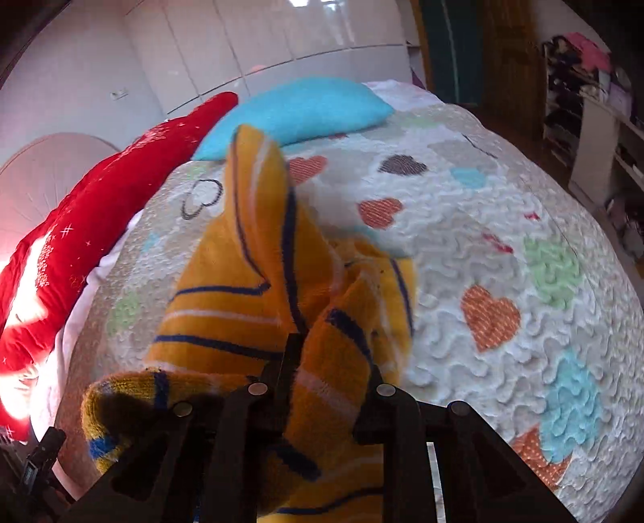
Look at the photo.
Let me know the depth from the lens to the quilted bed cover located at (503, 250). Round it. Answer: 20 centimetres.
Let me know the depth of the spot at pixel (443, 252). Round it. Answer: 22 centimetres.
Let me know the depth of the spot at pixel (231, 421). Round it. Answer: 6 centimetres.
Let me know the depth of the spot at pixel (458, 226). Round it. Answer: 23 centimetres.
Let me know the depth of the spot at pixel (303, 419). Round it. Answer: 6 centimetres.
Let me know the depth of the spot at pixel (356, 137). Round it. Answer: 44 centimetres.
